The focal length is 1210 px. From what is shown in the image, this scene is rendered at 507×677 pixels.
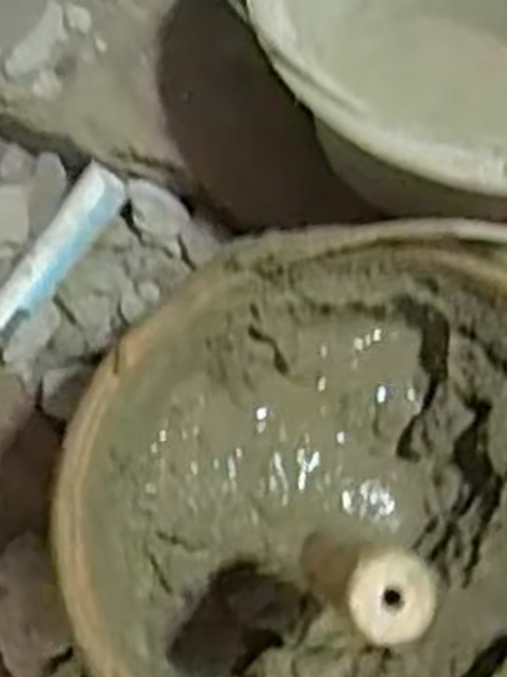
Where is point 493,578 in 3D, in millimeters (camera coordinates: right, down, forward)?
(116, 115, 610)

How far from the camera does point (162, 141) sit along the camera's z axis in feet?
2.54

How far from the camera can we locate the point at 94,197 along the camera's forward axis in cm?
78.3

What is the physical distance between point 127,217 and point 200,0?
5.97 inches

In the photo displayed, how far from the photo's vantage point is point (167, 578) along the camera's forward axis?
64.0cm

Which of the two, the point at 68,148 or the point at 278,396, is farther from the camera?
the point at 68,148

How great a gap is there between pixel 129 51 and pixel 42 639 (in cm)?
37.1

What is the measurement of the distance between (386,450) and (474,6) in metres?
0.31

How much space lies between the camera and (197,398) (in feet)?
2.17

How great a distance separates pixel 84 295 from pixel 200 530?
0.735 feet

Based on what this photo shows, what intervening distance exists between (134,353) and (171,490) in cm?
8.2

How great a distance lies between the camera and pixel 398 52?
2.671 ft

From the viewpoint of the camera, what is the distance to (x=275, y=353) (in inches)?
25.93

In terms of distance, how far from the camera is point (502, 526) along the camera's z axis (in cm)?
62.0

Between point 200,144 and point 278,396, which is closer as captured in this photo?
point 278,396

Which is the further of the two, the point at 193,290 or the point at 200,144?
the point at 200,144

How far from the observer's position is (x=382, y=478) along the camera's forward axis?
0.67 meters

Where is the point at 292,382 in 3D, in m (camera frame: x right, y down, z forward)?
(0.021, 0.023, 0.666)

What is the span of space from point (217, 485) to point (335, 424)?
72 millimetres

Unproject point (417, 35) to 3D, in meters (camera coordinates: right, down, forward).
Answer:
(0.111, -0.204, 0.804)

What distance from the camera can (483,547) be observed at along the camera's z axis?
61.6 cm
